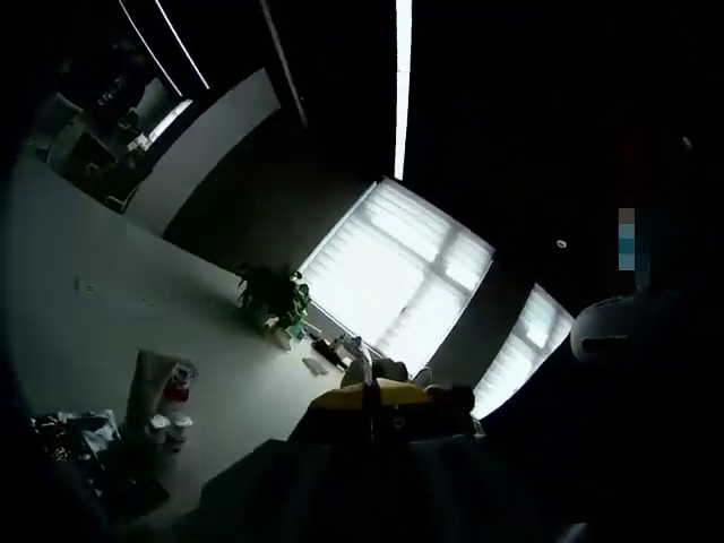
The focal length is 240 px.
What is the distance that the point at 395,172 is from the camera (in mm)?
2538

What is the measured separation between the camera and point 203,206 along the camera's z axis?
252.5 centimetres

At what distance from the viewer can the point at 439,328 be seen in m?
2.471

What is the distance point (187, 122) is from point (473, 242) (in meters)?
3.753

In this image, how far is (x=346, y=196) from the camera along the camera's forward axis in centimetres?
287.2

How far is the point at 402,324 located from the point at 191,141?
321.0 cm

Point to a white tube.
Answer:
[157,428]

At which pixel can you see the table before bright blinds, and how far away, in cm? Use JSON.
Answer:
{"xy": [396, 266], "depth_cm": 268.3}

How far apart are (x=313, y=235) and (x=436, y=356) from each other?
6.347ft

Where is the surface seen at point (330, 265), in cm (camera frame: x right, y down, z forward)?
(-40.7, -7.8, 272.1)

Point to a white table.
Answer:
(91,306)

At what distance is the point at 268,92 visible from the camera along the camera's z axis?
226.8cm

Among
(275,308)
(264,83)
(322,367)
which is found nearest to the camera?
(275,308)

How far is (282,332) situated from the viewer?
1127 millimetres

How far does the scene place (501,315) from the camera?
2418mm

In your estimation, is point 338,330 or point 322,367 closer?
point 322,367

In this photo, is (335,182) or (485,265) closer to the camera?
(485,265)

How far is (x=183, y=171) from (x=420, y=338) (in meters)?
3.377

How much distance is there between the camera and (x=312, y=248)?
2.700m

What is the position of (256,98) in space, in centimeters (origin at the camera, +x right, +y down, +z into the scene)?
(-140.1, -220.0, 220.6)

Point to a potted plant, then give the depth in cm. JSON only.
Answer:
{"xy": [275, 296], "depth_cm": 104.1}

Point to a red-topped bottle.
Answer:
(175,390)
